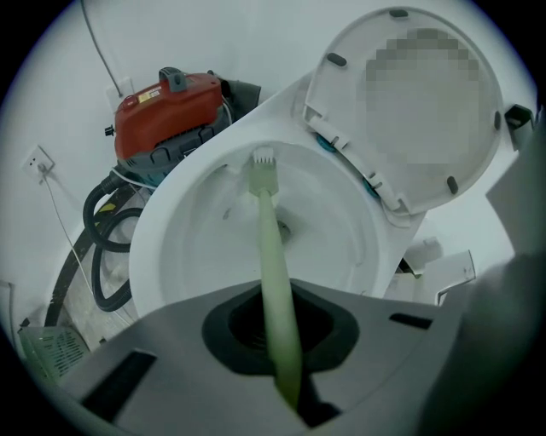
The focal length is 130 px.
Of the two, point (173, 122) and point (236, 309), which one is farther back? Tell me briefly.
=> Farther: point (173, 122)
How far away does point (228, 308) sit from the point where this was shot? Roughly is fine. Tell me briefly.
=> Its depth is about 62 mm.
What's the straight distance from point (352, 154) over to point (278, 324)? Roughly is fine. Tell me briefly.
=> The distance is about 279 mm.
